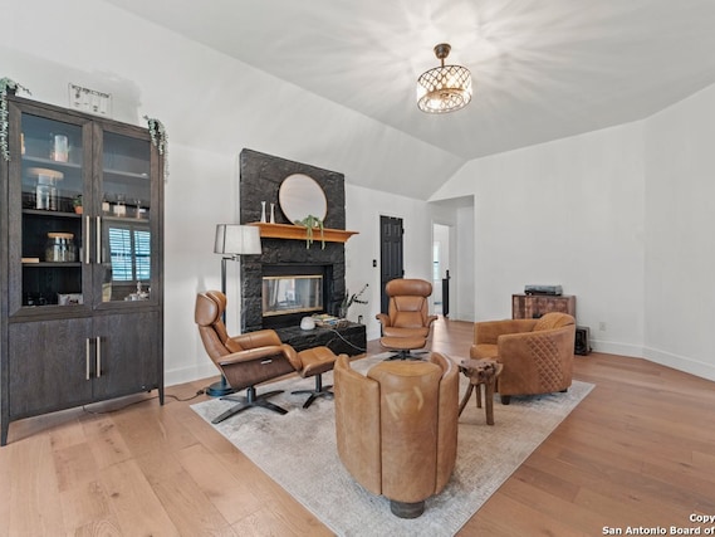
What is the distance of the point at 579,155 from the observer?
495cm

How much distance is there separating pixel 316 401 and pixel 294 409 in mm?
217

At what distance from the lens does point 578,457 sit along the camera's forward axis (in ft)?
7.10

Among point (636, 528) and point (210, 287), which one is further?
point (210, 287)

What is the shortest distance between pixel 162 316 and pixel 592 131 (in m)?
5.79

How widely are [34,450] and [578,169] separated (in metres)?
6.52

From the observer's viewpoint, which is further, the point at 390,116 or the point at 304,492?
the point at 390,116

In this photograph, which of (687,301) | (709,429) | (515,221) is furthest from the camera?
(515,221)

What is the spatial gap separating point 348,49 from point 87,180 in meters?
2.33

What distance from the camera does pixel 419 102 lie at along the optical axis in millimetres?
3028

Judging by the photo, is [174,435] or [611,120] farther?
[611,120]

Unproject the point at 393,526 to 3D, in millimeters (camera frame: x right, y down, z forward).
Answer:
(172, 1199, 1617)

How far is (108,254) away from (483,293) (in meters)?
5.23

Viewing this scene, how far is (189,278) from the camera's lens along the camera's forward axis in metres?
3.81

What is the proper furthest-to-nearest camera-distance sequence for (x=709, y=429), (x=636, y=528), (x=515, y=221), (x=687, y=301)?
(x=515, y=221)
(x=687, y=301)
(x=709, y=429)
(x=636, y=528)

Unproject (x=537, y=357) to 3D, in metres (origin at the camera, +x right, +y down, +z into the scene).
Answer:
(1.55, 0.77, 2.93)

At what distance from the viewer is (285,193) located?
4.51 m

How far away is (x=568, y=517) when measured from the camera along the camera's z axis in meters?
1.65

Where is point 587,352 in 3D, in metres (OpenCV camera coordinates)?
(3.10, 1.13, 4.56)

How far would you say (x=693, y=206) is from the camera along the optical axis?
149 inches

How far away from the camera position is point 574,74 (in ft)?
11.0

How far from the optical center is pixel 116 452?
2.36 metres

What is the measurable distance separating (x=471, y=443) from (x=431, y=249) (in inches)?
200
